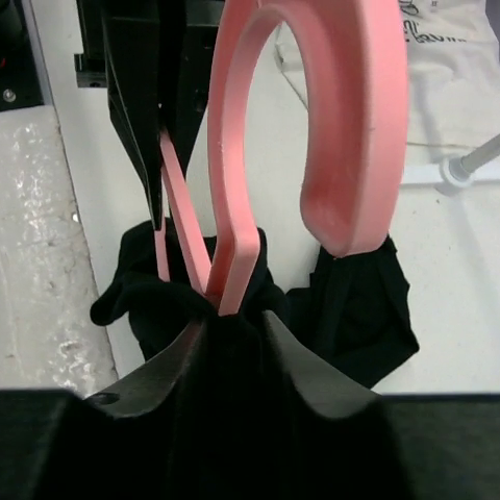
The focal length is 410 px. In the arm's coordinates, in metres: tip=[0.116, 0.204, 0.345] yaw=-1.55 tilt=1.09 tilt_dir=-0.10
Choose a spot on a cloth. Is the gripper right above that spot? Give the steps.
Cloth: pixel (351, 318)
Where the gripper would land: (236, 305)
Error right in the picture ≈ 0.194 m
Error up in the picture ≈ 0.011 m (measured in the arm's xy plane; from this camera angle, the point appears below the landing spot)
Picture right, in the arm's axes = (cos(yaw), sin(yaw)) = (cos(-1.55), sin(-1.55)) = (0.021, -1.000)
Picture up, in the arm's axes = (-sin(yaw), cos(yaw)) = (1.000, 0.021)
Move = error right * picture right + error up * picture up = 0.194 * (0.021, -1.000) + 0.011 * (1.000, 0.021) = (0.015, -0.194) m
Goal = tip + move = (0.116, 0.204) + (0.015, -0.194) = (0.131, 0.010) m
Distance to move = sqrt(0.015^2 + (-0.194)^2) = 0.195 m
Lined up (within 0.02 m)? 0.195 >= 0.02, so no
